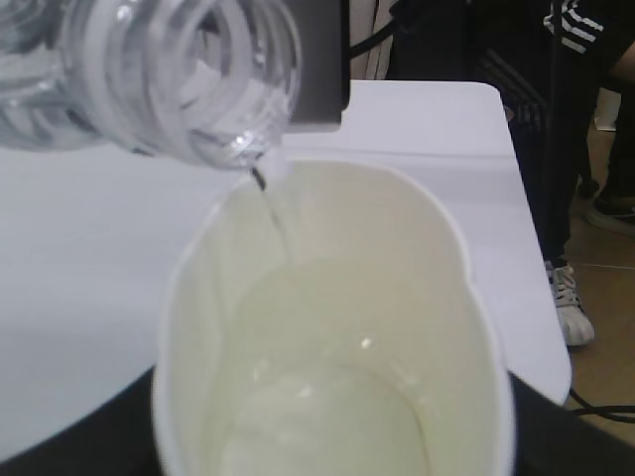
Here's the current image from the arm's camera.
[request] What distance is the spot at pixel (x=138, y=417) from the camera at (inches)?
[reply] Approximately 3.0 inches.
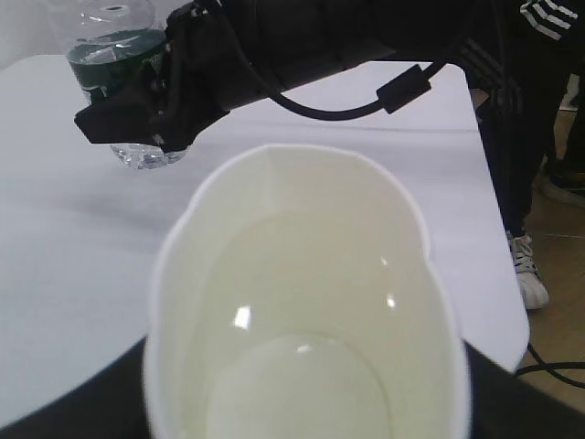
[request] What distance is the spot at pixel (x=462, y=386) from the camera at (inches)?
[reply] Approximately 2.9 inches.
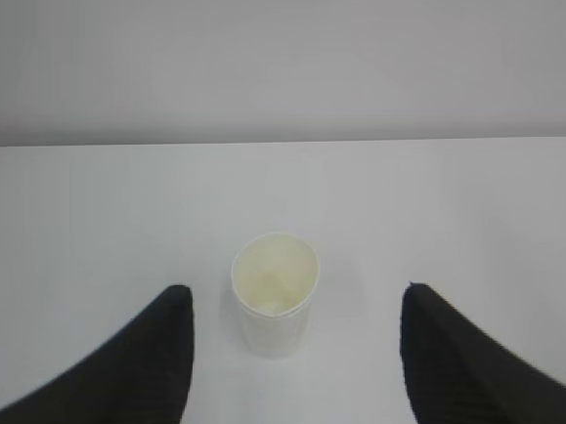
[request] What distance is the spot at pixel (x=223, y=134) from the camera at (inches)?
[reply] Approximately 24.5 inches.
